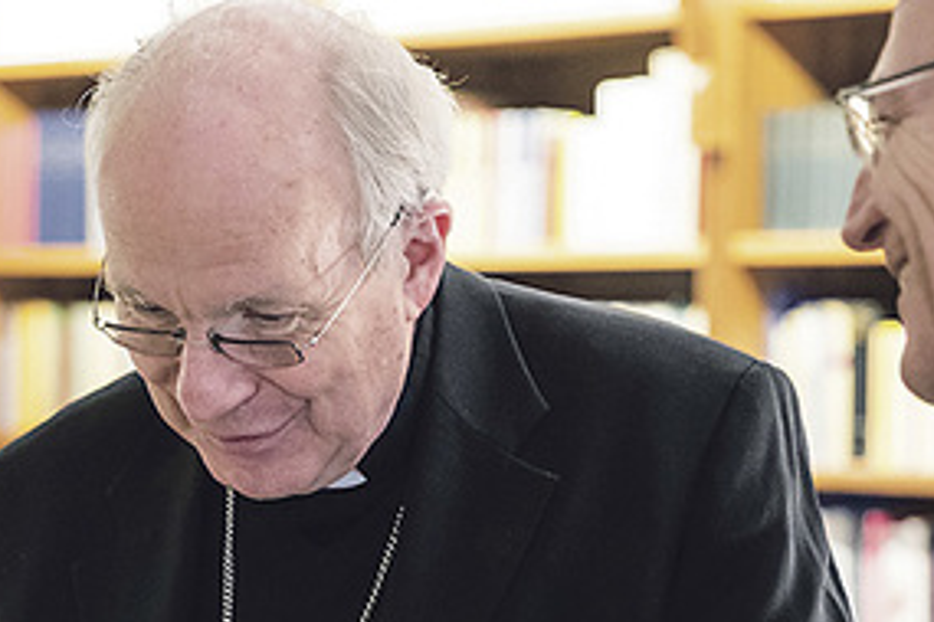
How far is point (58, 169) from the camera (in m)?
4.777
